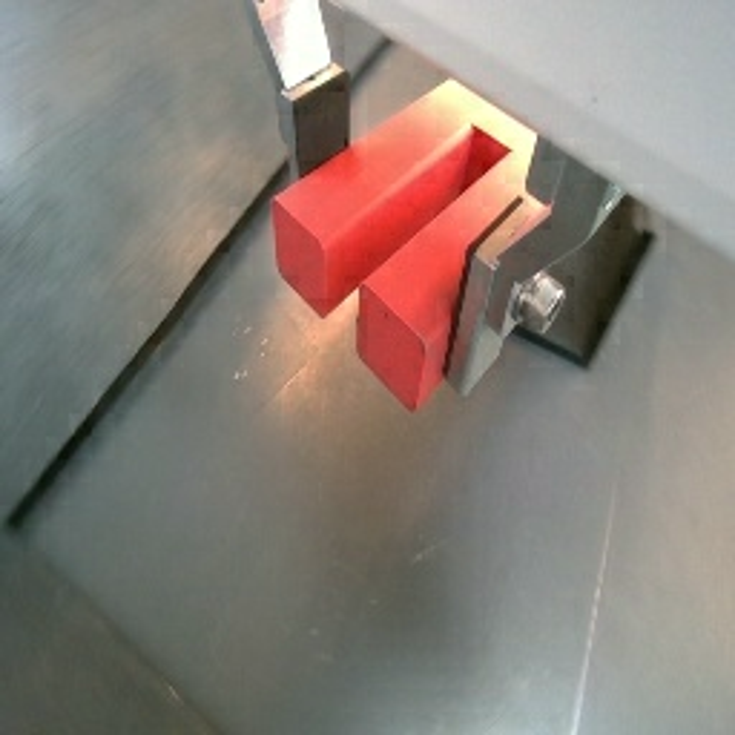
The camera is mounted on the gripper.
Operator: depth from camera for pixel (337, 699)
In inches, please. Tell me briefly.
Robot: 7.2 inches from the camera.
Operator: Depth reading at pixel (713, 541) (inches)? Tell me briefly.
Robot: That's 8.3 inches.
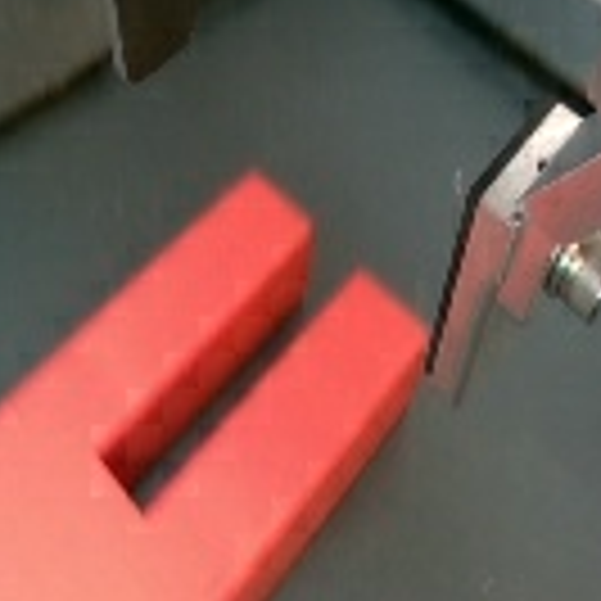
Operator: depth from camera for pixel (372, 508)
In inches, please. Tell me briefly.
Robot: 7.2 inches from the camera.
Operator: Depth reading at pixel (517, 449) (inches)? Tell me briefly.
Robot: That's 7.6 inches.
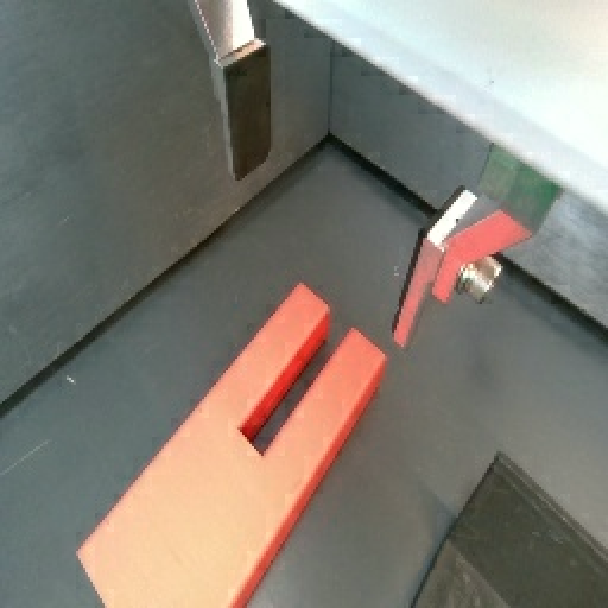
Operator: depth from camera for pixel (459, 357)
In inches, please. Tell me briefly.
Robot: 9.1 inches from the camera.
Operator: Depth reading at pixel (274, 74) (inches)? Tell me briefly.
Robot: That's 11.5 inches.
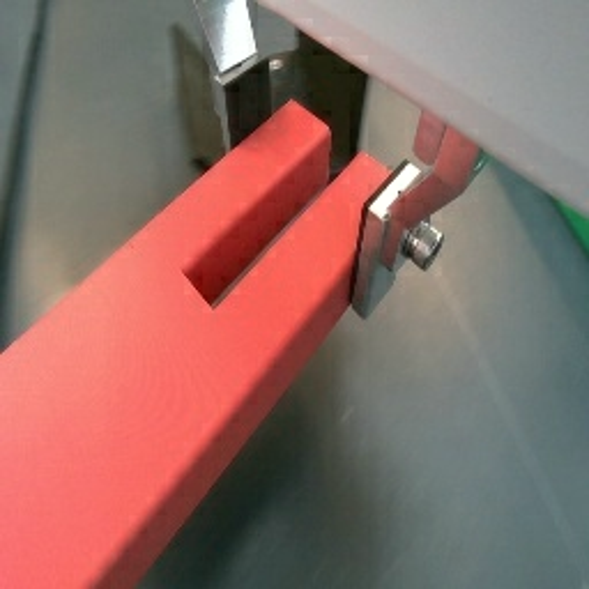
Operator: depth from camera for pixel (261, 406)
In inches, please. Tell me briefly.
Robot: 4.7 inches from the camera.
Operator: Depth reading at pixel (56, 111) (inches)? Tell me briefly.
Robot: That's 11.0 inches.
